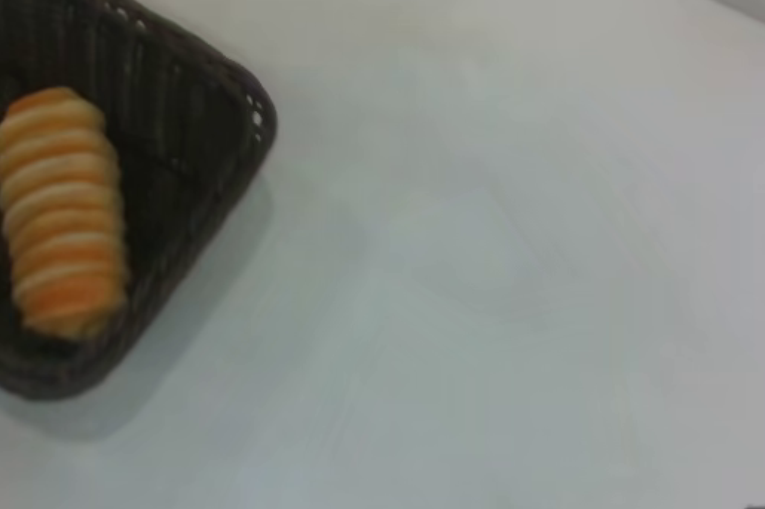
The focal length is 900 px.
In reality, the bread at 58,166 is 6.0 cm wide.
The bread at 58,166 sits 47.0 cm from the camera.
